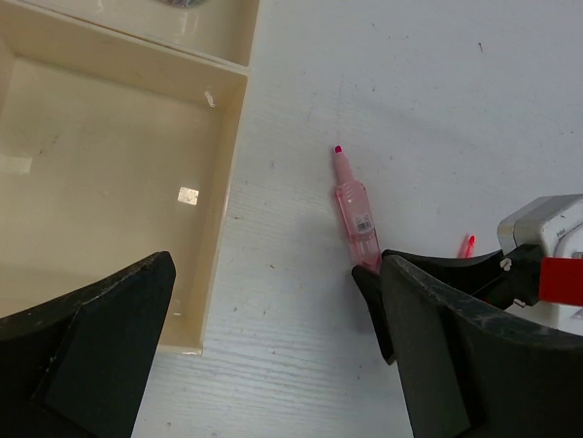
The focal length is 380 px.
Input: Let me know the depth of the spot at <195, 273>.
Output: That's 28.0 cm.
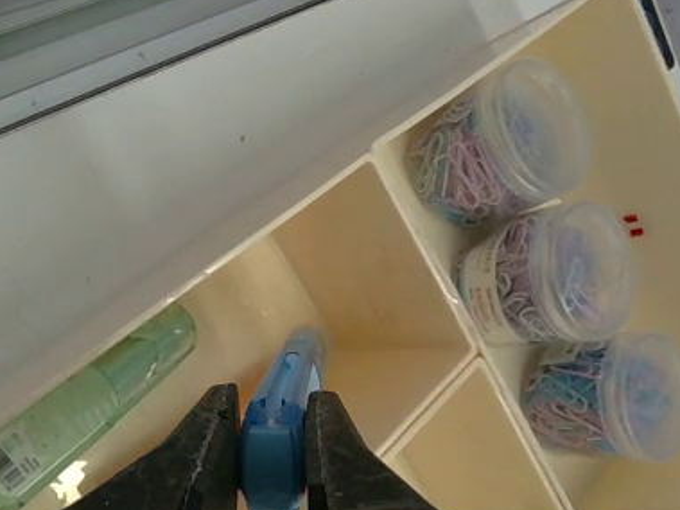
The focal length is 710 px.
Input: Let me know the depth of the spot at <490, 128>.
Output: That's 28.2 cm.
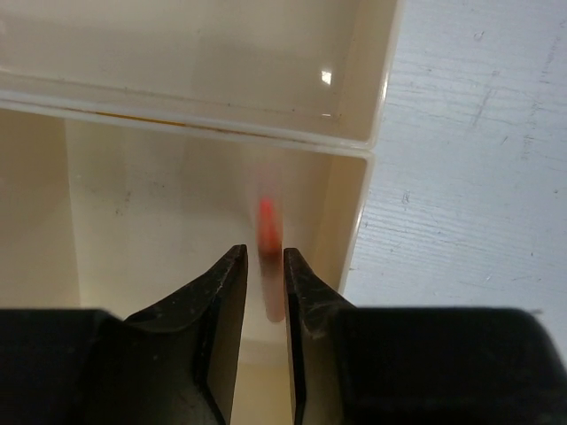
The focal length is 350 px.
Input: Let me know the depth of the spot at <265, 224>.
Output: That's 19.7 cm.
